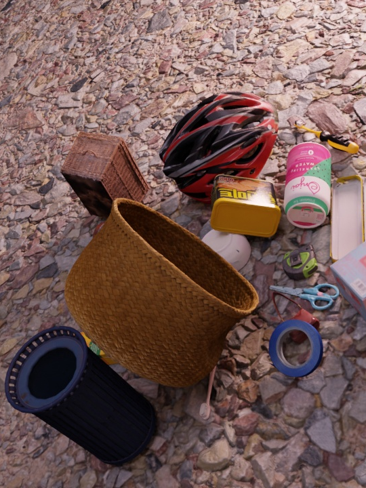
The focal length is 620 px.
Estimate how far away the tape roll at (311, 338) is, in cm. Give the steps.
Edge pixels: (295, 319), (295, 377)
Actual span across the line of sight ≈ 9.6 cm
Span in the image = 377 − 319 = 58 px
Depth = focal length × actual span / span in the image = 620 × 9.6 / 58 = 102.6 cm
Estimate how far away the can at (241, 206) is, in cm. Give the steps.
Edge pixels: (211, 211), (281, 211)
Actual span across the line of sight ≈ 13.8 cm
Span in the image = 281 − 211 = 70 px
Depth = focal length × actual span / span in the image = 620 × 13.8 / 70 = 122.2 cm
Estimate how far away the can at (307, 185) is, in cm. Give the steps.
Edge pixels: (306, 142), (306, 229)
Actual span across the line of sight ≈ 17.1 cm
Span in the image = 229 − 142 = 87 px
Depth = focal length × actual span / span in the image = 620 × 17.1 / 87 = 121.9 cm
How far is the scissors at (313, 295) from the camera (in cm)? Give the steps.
Edge pixels: (269, 289), (337, 286)
Actual span across the line of sight ≈ 12.1 cm
Span in the image = √((337 − 269)² + (289 − 286)²) = 68 px
Depth = focal length × actual span / span in the image = 620 × 12.1 / 68 = 110.3 cm
